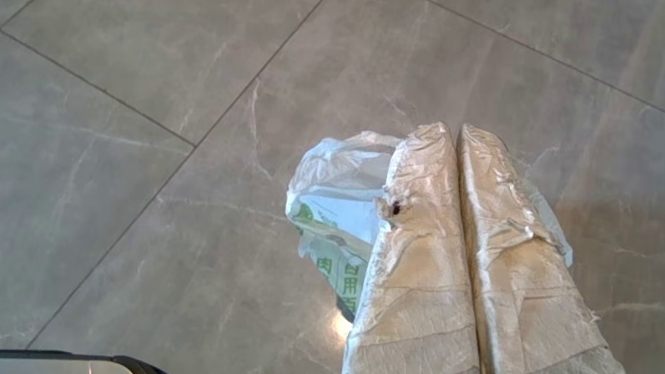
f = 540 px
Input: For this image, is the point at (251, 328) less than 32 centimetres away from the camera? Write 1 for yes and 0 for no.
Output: 0
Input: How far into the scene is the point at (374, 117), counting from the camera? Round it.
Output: Approx. 80 centimetres
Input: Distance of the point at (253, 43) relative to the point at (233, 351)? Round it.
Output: Approx. 47 centimetres
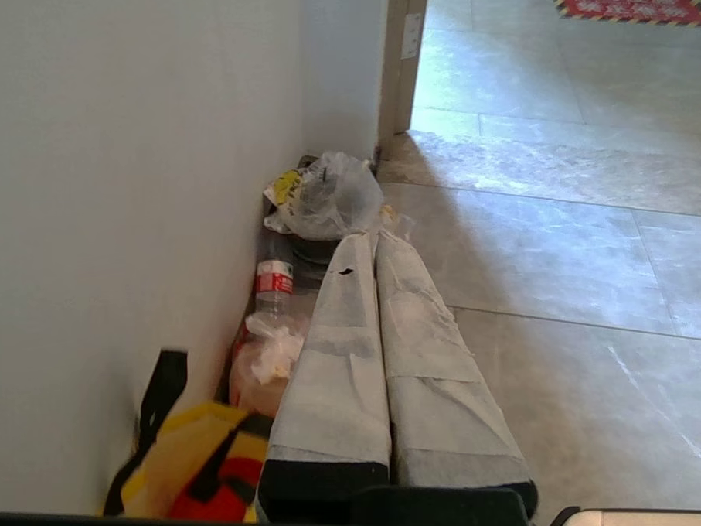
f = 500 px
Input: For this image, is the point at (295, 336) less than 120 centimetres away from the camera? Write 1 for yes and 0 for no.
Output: 1
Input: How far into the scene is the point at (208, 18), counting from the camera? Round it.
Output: Approx. 55 centimetres
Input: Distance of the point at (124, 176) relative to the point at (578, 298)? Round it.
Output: Approx. 88 centimetres
